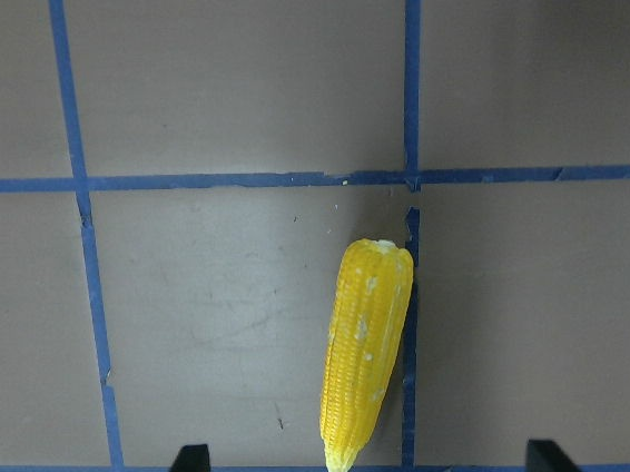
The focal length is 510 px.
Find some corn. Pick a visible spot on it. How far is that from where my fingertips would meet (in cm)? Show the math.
Where the fingertips would meet: pixel (363, 453), depth ≈ 16.0 cm
Corn: pixel (373, 288), depth ≈ 33.6 cm
Forward = object depth - fingertip depth = 33.6 - 16.0 = 17.6 cm
Right of the fingertips ≈ 2.0 cm
Down from the fingertips ≈ -4.4 cm
Distance = sqrt(forward^2 + right^2 + down^2) = sqrt(17.6^2 + 2.0^2 + (-4.4)^2) = 18.3 cm
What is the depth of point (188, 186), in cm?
37.3
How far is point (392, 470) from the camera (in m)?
0.428
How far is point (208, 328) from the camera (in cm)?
40.2
